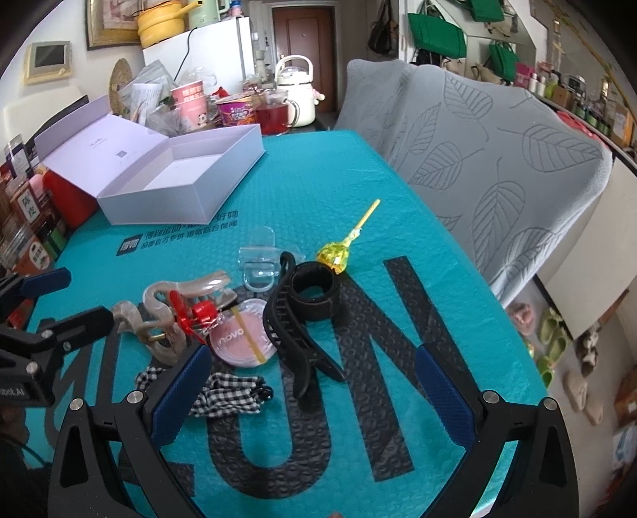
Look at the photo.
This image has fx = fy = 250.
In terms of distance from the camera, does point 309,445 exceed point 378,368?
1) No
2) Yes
1
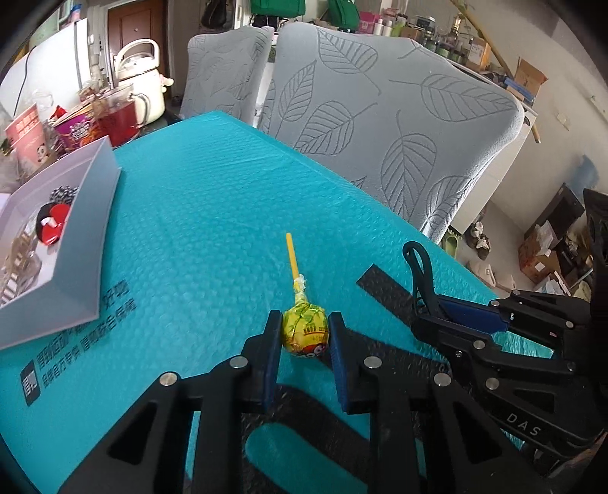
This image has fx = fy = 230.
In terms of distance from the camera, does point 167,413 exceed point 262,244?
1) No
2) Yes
1
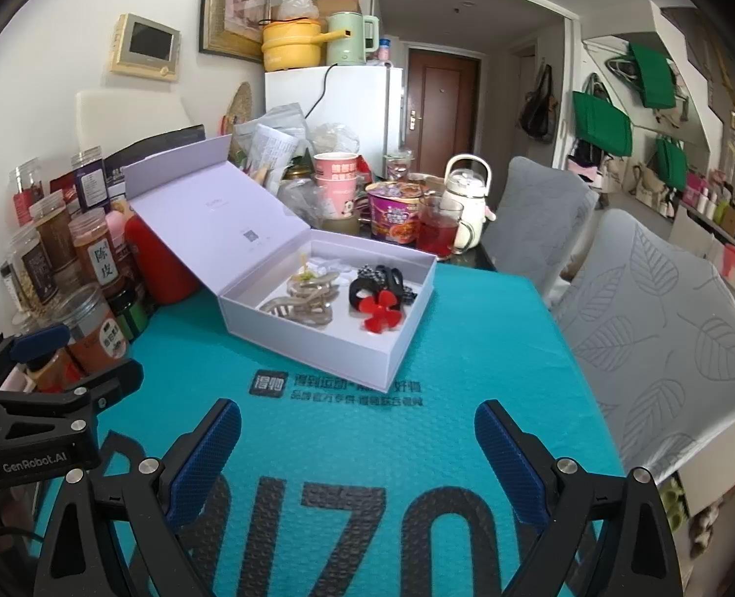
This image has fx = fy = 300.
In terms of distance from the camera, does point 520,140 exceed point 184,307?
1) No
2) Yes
2
